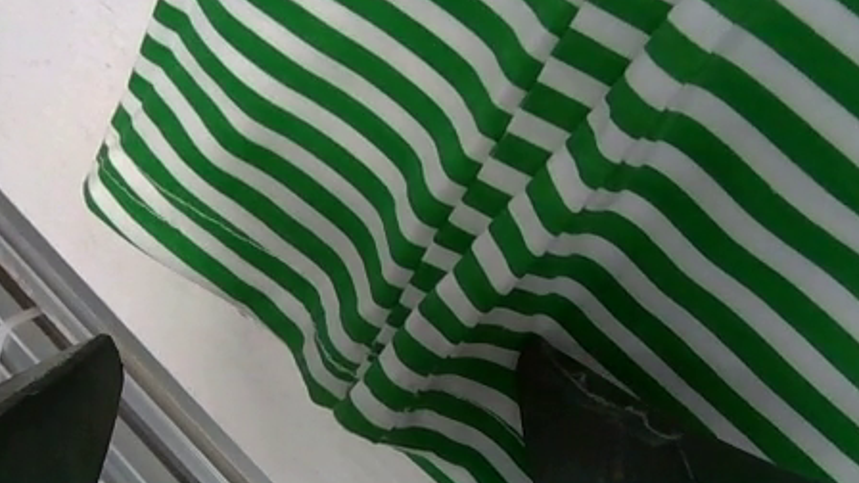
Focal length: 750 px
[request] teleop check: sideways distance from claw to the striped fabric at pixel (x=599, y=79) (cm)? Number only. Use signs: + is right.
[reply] 4.5
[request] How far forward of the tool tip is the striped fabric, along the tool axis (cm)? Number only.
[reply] 1.7
